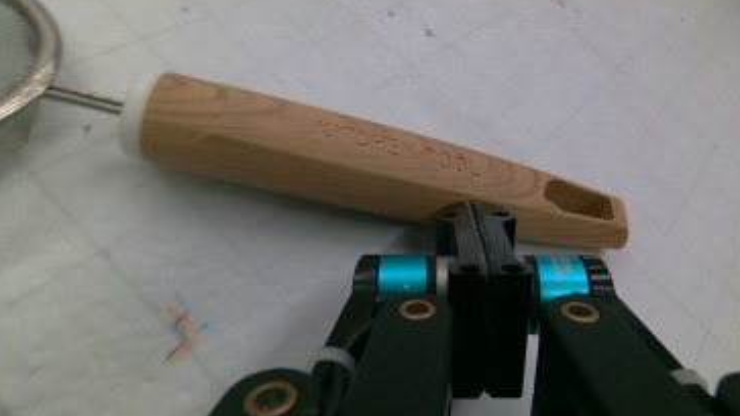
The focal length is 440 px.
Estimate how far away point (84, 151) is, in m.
0.098
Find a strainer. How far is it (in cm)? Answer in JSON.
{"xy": [27, 31], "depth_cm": 10.4}
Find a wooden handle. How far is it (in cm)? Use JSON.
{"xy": [245, 137], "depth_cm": 9.1}
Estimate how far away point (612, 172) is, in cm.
14.9
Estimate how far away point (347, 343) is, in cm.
6.6
